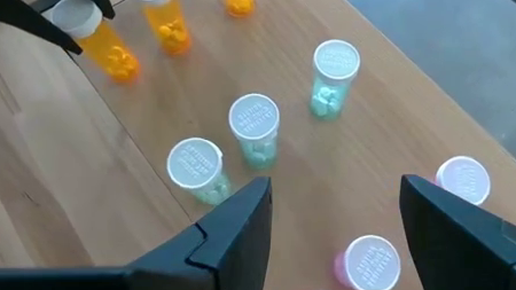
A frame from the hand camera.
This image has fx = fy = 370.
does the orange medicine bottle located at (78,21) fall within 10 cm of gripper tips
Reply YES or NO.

NO.

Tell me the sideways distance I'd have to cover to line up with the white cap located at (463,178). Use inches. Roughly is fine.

3 in to the right.

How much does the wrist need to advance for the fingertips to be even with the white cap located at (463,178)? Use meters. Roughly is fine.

Roughly 0.07 m.

